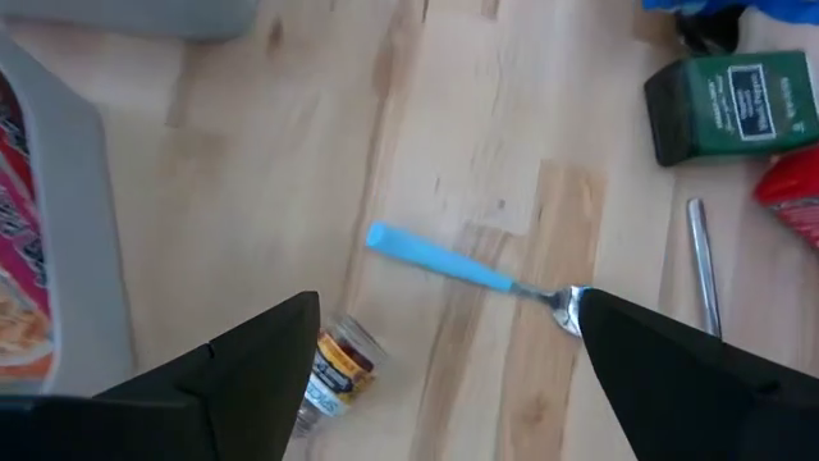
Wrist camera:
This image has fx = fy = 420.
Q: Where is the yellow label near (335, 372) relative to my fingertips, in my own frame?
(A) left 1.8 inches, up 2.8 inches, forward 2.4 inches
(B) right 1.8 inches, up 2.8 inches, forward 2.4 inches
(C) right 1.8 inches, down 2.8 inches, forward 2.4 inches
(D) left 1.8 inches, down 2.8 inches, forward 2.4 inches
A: D
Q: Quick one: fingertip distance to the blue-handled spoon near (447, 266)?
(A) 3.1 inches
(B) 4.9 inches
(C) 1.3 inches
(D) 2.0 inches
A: B
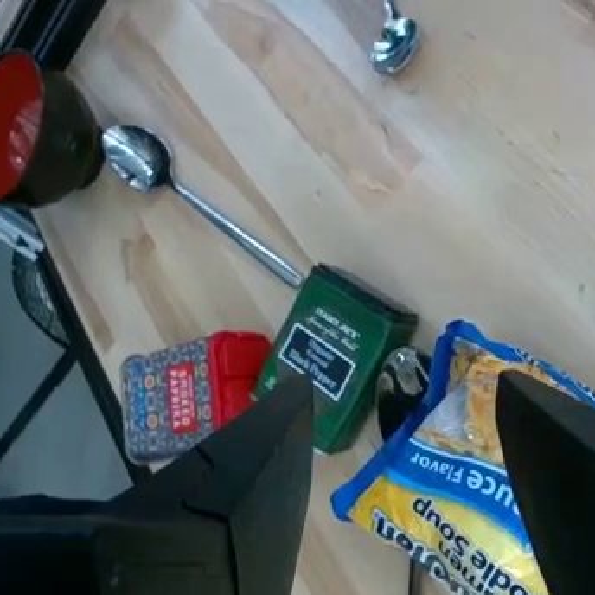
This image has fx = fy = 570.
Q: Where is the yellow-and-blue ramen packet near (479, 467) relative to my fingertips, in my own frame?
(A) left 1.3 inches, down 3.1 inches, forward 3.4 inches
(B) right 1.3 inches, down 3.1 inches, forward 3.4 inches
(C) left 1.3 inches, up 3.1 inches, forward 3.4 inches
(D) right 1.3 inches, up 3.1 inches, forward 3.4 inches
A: B
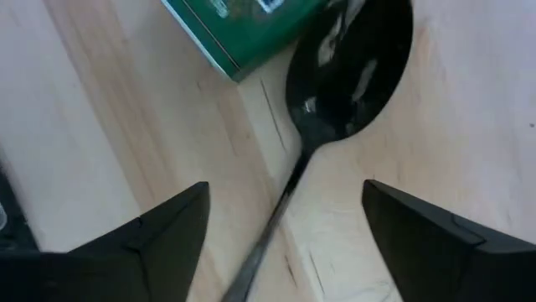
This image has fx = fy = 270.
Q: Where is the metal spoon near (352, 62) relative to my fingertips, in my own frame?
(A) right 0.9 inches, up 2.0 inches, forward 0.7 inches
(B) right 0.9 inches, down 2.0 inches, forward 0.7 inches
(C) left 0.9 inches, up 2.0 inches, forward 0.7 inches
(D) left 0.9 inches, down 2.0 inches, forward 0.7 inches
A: A
